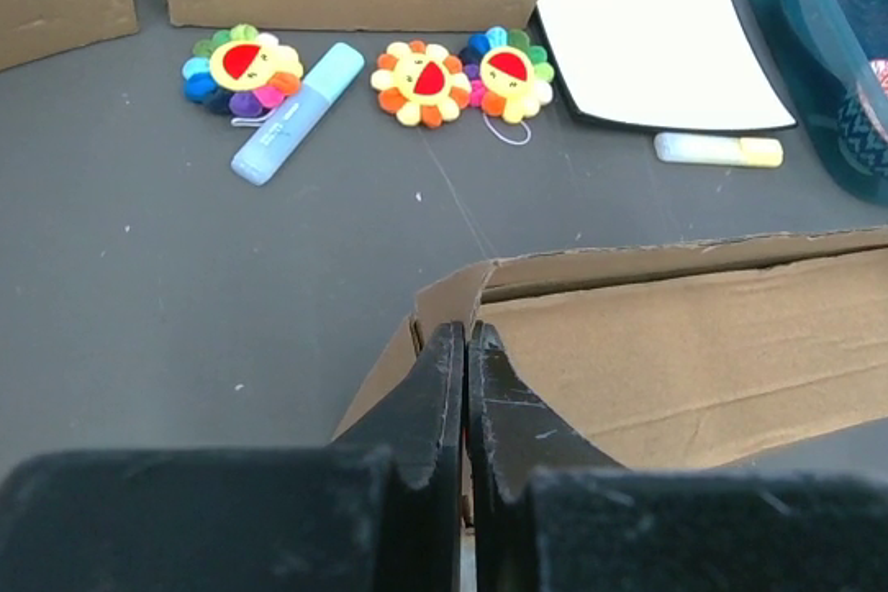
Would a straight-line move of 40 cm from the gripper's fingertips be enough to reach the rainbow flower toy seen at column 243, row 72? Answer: yes
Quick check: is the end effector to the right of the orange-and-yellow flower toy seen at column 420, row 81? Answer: yes
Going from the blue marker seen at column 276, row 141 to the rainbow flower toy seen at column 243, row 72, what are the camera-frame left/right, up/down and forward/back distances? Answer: left by 2.2 cm, then up by 4.3 cm, then forward by 0.8 cm
